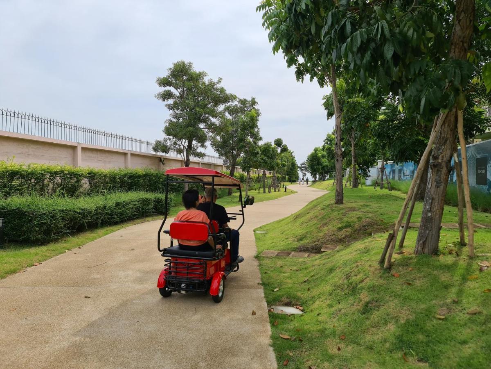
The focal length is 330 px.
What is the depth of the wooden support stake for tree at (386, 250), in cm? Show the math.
Endpoints: (392, 232), (380, 265)
Real span ≈ 45.4 cm
Apparent span = √((392 - 380)² + (265 - 232)²) = 35 px
Distance from the camera = focal length · real span / apparent span = 330 · 45.4 / 35 = 428.1 cm
